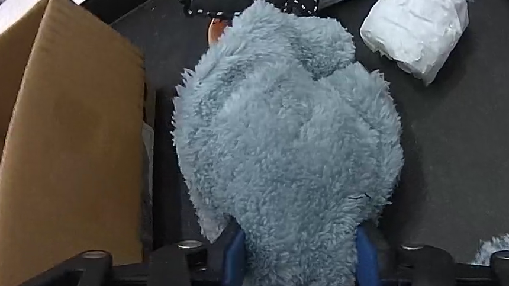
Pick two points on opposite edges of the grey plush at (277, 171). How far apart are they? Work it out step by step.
Actual span ≈ 7.2 cm
Opposite edges: (190, 199), (401, 133)
Span in pixels = sqrt((401 - 190)^2 + (199 - 133)^2) = 221 px
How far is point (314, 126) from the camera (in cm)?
13.2
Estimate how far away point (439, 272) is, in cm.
8.2
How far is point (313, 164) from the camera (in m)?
0.128
